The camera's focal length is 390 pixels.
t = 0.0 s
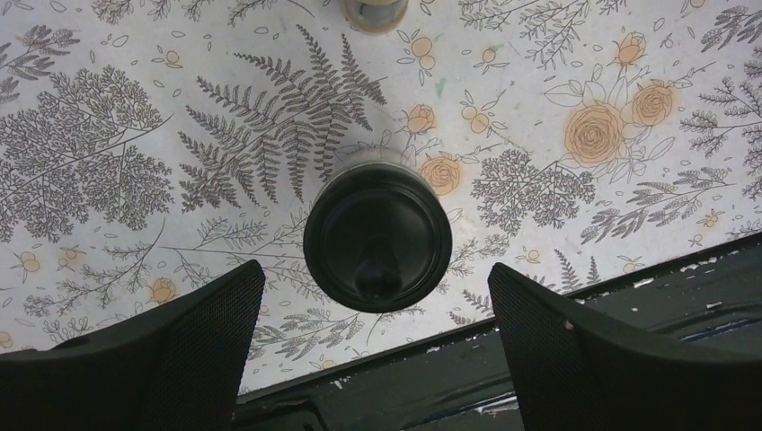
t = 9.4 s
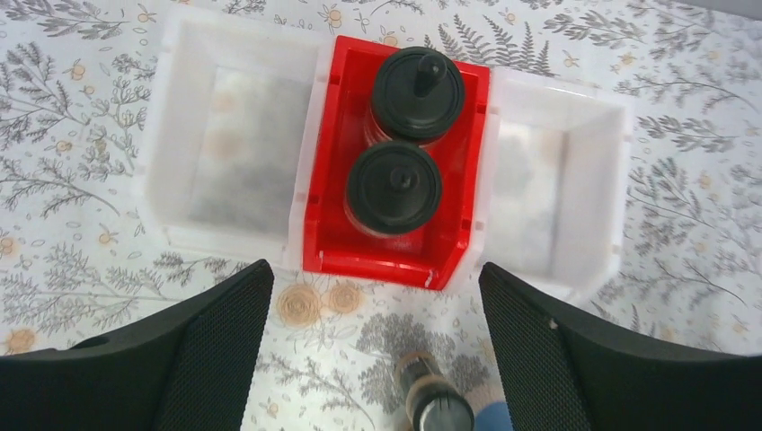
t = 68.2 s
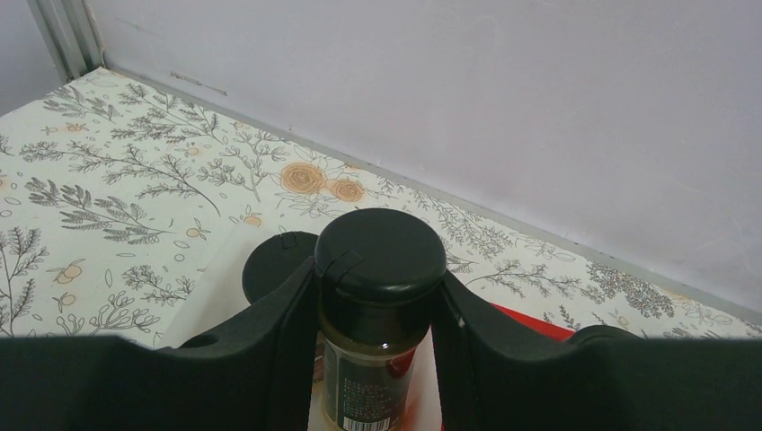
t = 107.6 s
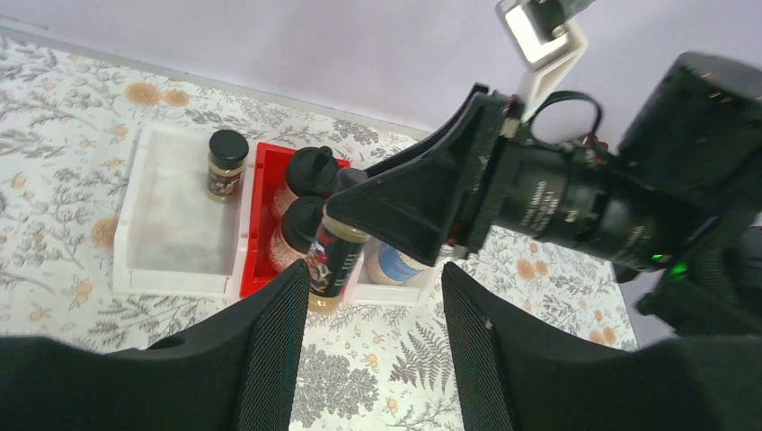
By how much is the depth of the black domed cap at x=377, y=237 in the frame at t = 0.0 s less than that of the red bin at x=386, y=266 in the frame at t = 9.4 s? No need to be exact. 157 mm
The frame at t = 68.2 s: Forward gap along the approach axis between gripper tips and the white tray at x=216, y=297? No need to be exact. 41 mm
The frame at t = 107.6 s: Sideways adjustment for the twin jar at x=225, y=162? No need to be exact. 169 mm to the left
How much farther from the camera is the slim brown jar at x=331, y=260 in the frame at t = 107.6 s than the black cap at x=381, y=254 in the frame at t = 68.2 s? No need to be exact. 155 mm
